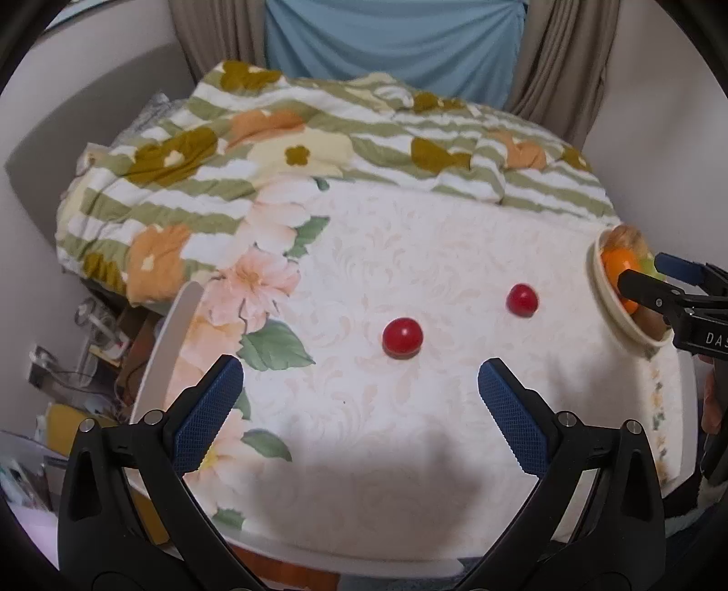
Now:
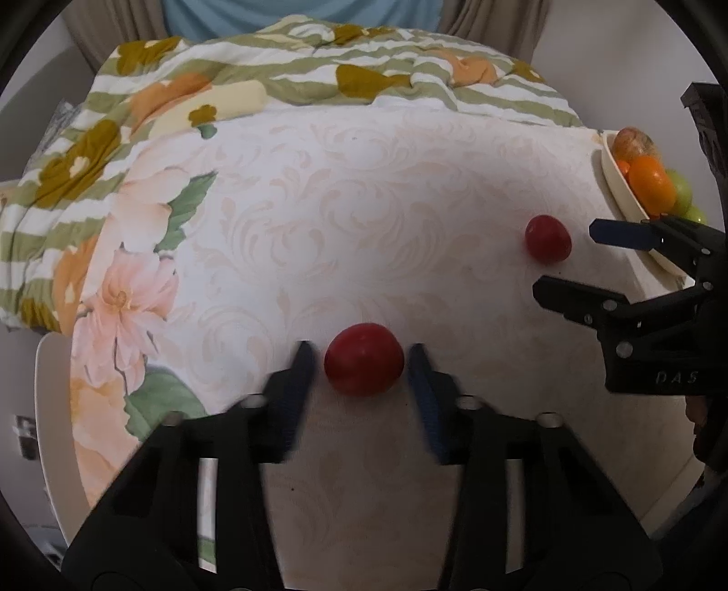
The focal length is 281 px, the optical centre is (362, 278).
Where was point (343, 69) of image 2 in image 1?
[417, 142]
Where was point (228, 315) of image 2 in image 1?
[331, 302]
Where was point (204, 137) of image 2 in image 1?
[320, 188]
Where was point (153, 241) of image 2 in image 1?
[282, 249]
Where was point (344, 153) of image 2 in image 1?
[411, 227]
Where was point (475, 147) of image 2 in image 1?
[494, 234]
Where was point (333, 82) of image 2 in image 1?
[408, 152]
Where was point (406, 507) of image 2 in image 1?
[406, 429]
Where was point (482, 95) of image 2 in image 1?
[530, 180]
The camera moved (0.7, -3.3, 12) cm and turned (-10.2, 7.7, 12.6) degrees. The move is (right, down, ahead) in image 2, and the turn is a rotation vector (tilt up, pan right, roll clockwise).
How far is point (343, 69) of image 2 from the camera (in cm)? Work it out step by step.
In image 1: (417, 142)
Lens distortion: too large to triangulate
Depth by eye ~ 49.1 cm
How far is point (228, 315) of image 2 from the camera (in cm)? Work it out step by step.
In image 1: (331, 302)
Lens distortion: too large to triangulate
Depth by eye ~ 13.3 cm
